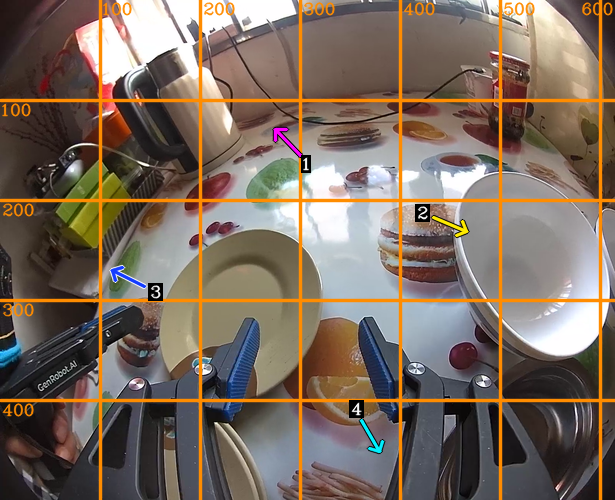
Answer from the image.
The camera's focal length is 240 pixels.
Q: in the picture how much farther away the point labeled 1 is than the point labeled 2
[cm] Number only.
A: 29.0
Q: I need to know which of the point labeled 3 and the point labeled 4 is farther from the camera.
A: point labeled 3
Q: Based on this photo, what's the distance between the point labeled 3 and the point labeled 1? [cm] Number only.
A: 40.4
